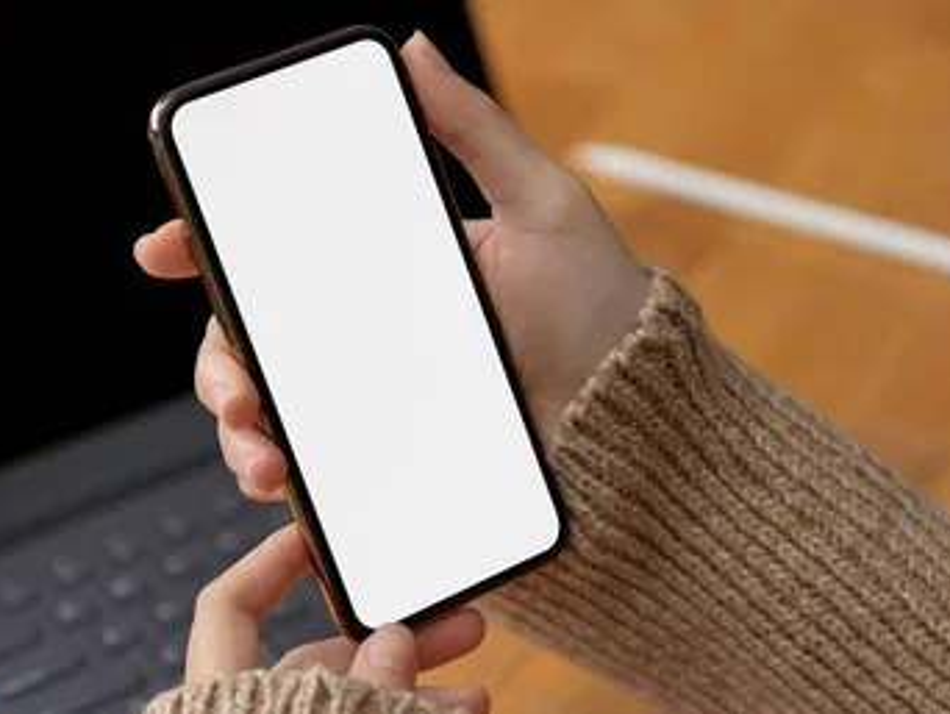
What gripper opening do I need for the smartphone at column 362, row 329 in cm? Roughly is fine.
Answer: roughly 6 cm
Longest side of the smartphone at column 362, row 329 — how long in cm? Roughly is fine.
Answer: roughly 14 cm
depth from camera for the smartphone at column 362, row 329
Give it in cm. Roughly is fine.
Answer: roughly 67 cm
